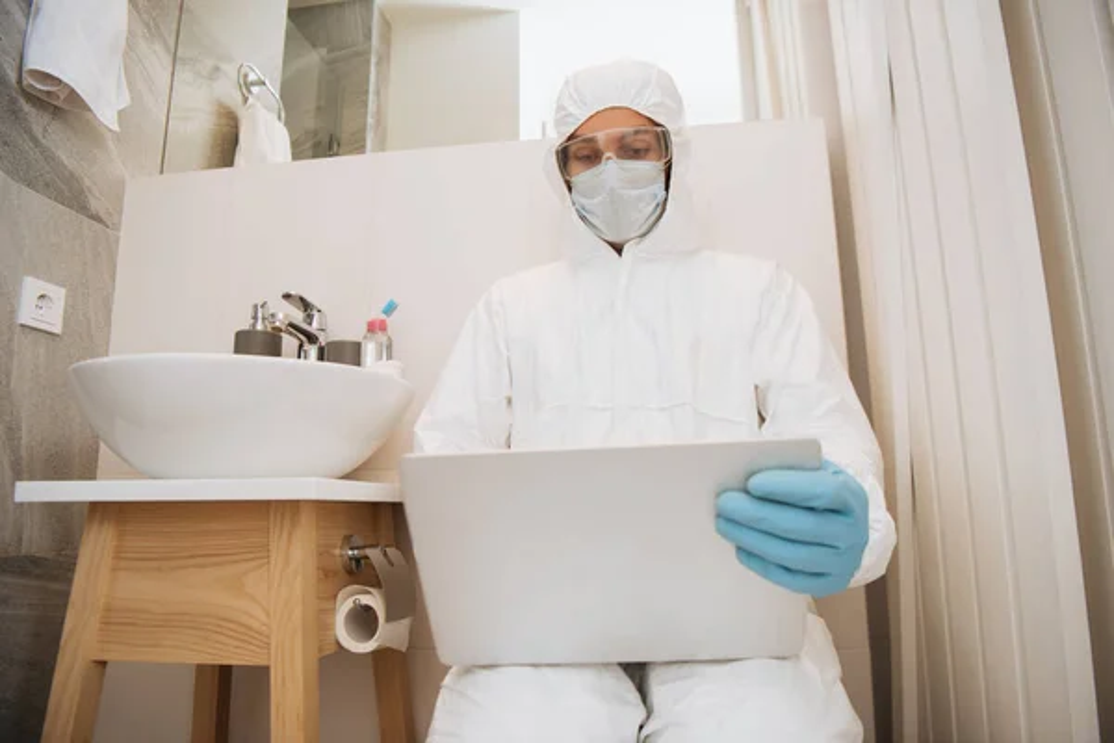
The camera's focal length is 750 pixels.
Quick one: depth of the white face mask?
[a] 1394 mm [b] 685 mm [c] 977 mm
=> c
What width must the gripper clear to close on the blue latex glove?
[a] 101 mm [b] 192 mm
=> a
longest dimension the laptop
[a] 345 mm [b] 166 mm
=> a
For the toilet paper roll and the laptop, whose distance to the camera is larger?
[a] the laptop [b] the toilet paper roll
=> b
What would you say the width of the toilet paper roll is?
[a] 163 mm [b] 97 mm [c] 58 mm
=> b
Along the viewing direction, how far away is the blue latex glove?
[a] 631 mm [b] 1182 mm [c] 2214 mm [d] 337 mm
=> a
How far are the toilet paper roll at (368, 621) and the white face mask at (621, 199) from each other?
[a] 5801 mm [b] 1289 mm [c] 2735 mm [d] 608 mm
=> d
